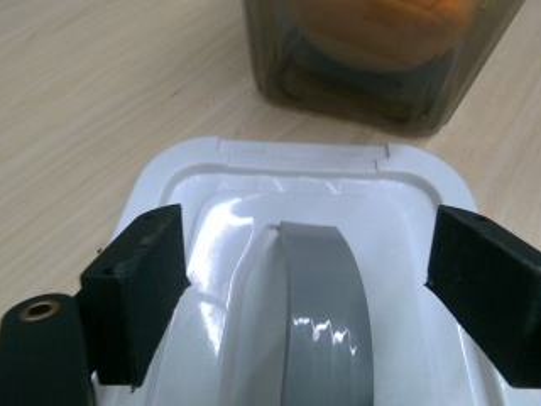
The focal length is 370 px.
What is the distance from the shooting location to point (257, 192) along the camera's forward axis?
7.66 inches

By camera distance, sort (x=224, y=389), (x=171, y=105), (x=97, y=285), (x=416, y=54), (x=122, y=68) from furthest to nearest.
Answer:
(x=122, y=68) → (x=171, y=105) → (x=416, y=54) → (x=224, y=389) → (x=97, y=285)

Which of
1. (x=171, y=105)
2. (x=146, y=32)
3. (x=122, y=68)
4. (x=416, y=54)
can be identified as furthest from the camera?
(x=146, y=32)

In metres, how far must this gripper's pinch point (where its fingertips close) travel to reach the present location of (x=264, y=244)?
0.064

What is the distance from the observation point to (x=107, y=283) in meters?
0.064

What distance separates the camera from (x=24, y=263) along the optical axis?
0.170m

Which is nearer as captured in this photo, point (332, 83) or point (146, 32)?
point (332, 83)

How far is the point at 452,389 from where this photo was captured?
134 millimetres

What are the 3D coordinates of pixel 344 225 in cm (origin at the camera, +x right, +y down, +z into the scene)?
(3.7, 1.1, 18.2)

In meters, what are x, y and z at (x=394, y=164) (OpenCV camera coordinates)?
(0.066, -0.020, 0.194)

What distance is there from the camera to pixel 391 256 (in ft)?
0.561

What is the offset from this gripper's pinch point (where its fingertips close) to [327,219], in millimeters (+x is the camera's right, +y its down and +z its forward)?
(17, 2, 73)

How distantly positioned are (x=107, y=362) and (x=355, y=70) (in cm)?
18.0

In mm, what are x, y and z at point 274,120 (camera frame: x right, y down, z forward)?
(3, -51, 229)

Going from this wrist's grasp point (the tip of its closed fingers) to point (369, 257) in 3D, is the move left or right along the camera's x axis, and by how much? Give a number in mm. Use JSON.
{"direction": "right", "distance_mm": 34}

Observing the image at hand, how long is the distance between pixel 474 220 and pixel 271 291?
9.1cm

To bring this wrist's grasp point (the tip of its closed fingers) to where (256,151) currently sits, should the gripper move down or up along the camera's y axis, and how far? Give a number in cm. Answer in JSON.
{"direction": "up", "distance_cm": 3.5}

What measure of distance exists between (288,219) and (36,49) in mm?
247

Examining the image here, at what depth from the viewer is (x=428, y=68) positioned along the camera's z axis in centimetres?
18.1

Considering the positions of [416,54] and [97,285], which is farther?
[416,54]

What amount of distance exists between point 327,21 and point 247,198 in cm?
9.5

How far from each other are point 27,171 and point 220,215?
11.5 centimetres

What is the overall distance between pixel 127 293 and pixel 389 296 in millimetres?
123

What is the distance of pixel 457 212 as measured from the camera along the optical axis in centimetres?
9.1

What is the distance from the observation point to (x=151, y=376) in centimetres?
13.9

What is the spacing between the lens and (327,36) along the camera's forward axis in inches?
7.23

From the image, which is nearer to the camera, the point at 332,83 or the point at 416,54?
the point at 416,54
